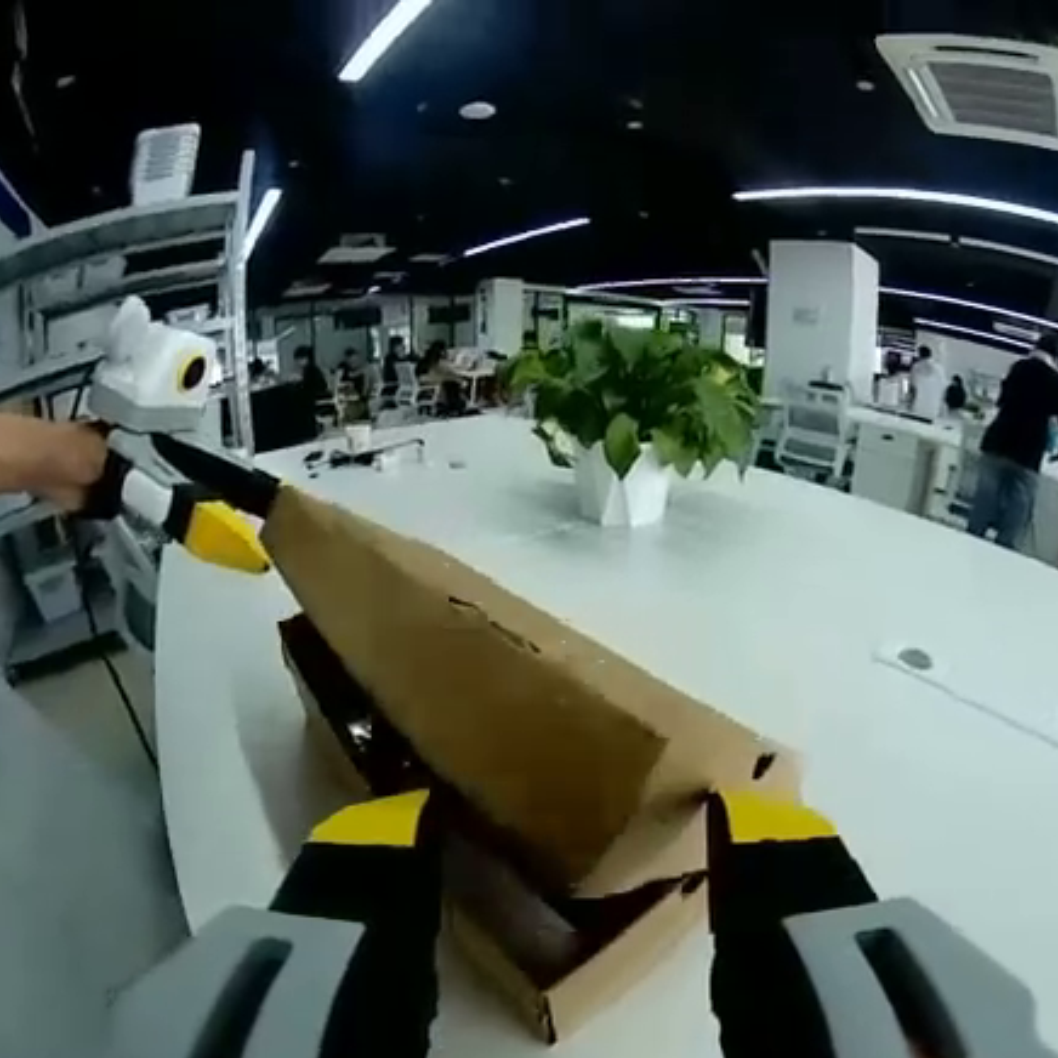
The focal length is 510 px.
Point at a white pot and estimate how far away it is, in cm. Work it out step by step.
Pixel: (639, 498)
Opposite edges: (578, 484), (668, 484)
Apparent span = 668 - 578 = 90 px
Real span ≈ 13.2 cm
Depth = focal length · real span / apparent span = 510 · 13.2 / 90 = 74.8 cm
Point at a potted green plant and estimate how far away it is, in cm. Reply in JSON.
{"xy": [639, 406], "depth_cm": 62.4}
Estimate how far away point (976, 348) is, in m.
4.262
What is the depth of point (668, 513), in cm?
80.3
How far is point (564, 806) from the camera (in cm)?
10.3
